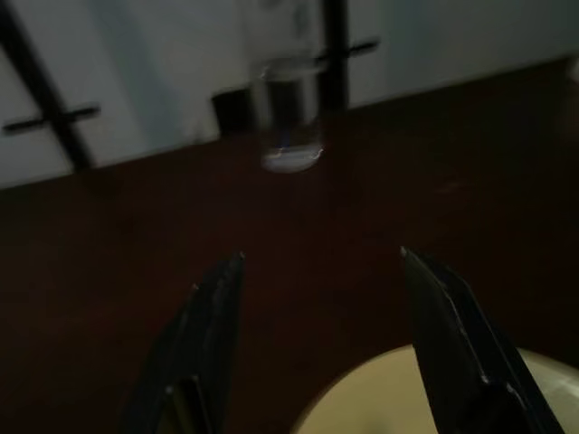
Q1. From where this photo was taken, how far away is the spot at (x=455, y=302)? Report lengths in inches. Leave out the unit.
A1. 3.2

Q2. camera to the spot at (x=425, y=339) distance pls
Report lengths in inches. Leave out the unit.
A2. 3.6

Q3. Is the spot at (x=444, y=309) less than 2 inches away from where the picture was taken?
A3. no

Q4. Quick one: depth of the spot at (x=418, y=314)? Report lengths in inches. Leave out the unit.
A4. 3.9

Q5. Straight-line distance, the spot at (x=452, y=282) to the spot at (x=425, y=339)? Report lengths in inches. Leave out the unit.
A5. 0.7

